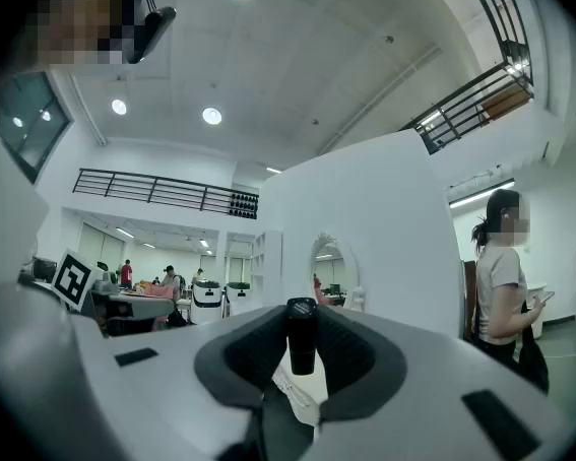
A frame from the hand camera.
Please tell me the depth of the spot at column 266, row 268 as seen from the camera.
Approx. 2.0 metres.
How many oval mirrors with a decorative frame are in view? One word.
One
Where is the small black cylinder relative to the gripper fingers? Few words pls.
between the gripper fingers
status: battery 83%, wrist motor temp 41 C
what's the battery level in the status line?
The battery is at 83%.
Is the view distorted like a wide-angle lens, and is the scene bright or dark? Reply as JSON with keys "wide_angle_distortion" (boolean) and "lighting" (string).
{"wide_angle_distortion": true, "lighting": "bright"}
